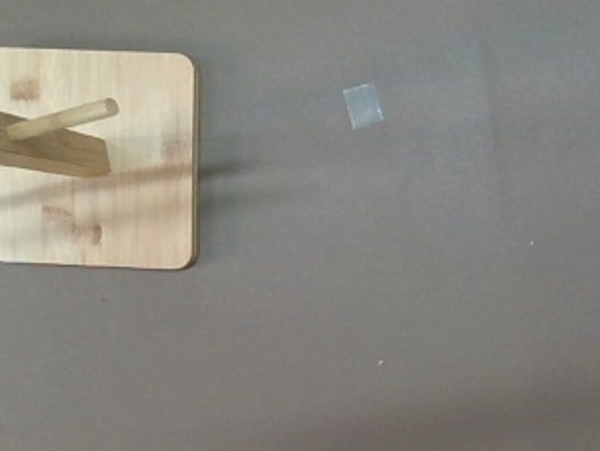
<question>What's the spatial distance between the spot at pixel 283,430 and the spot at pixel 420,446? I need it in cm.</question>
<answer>It's about 10.8 cm.</answer>
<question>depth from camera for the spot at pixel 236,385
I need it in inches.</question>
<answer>Around 23.6 in.</answer>
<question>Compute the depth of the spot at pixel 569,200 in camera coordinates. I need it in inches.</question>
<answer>Looks like 21.7 in.</answer>
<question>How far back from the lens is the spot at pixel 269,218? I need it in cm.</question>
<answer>Approximately 59.7 cm.</answer>
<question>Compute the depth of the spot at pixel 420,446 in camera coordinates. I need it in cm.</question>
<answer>Estimated at 56.9 cm.</answer>
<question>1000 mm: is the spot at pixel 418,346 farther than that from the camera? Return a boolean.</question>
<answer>False</answer>
